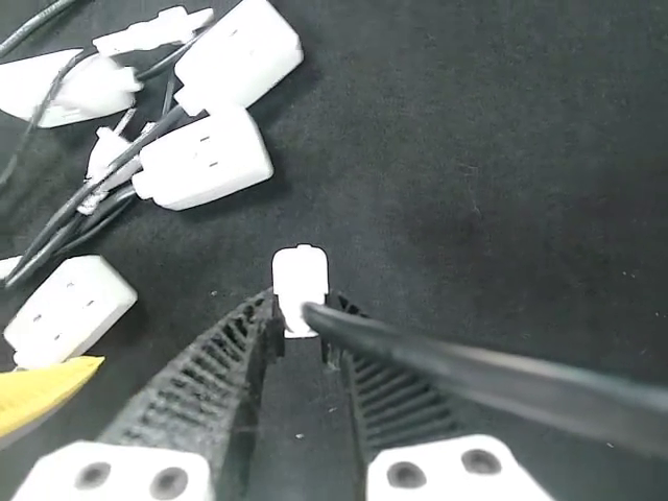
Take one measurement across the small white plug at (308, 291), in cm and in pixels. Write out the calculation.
True size ≈ 1.5 cm
Edges: (273, 291), (328, 291)
Size in the image = 328 − 273 = 55 px
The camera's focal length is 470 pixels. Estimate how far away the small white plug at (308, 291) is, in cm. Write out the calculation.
Distance from the camera = focal length × true size / size in the image = 470 × 1.5 / 55 = 12.8 cm
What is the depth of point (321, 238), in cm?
20.7
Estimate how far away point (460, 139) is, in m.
0.202
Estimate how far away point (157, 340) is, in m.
0.214
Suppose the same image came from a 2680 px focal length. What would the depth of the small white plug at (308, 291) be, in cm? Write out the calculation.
Distance from the camera = focal length × true size / size in the image = 2680 × 1.5 / 55 = 73.1 cm
